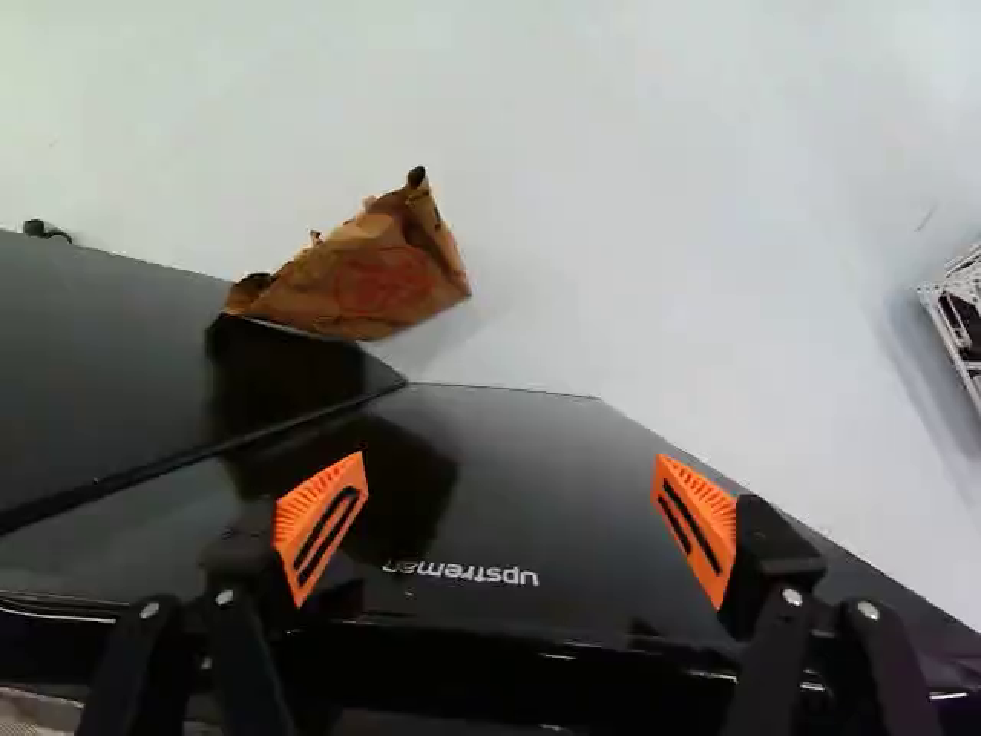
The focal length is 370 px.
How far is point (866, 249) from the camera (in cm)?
87.9
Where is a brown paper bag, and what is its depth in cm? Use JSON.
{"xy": [370, 279], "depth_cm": 70.2}
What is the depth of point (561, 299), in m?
0.90
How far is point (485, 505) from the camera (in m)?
0.26
